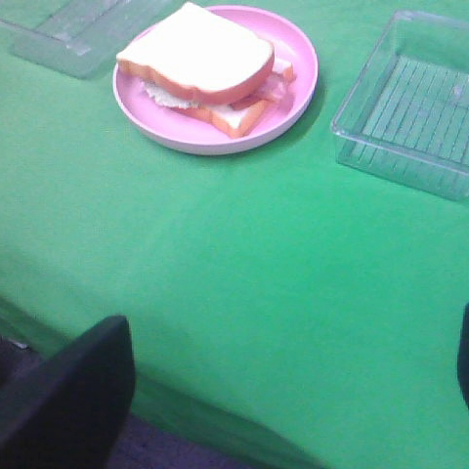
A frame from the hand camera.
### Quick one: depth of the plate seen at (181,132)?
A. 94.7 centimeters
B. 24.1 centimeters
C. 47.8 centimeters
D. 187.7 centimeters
C

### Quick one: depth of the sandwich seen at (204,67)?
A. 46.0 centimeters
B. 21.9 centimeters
A

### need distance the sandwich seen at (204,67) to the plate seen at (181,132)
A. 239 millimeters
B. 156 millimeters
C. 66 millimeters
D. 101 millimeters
C

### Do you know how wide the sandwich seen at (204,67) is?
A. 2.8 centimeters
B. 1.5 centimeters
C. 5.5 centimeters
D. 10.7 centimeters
D

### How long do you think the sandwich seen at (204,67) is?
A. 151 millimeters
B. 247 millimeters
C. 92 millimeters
A

